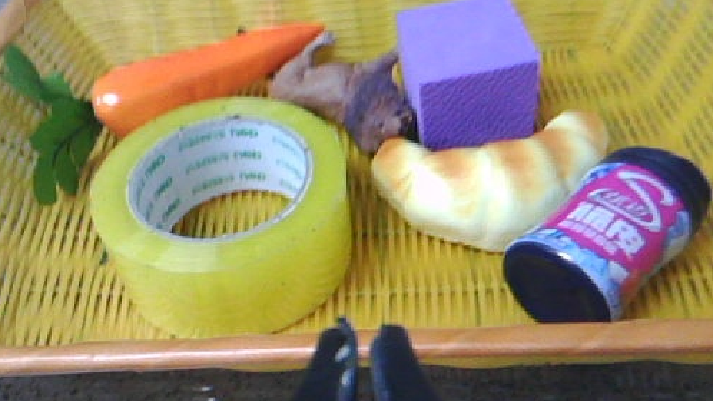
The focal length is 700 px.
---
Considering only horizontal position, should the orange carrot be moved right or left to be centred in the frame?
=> Right
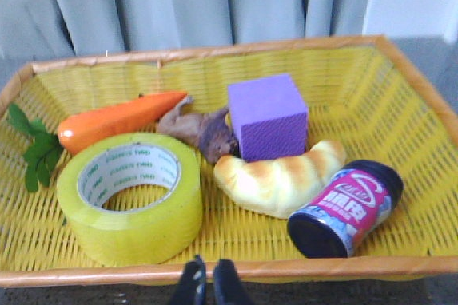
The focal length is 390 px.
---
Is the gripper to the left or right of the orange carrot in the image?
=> Right
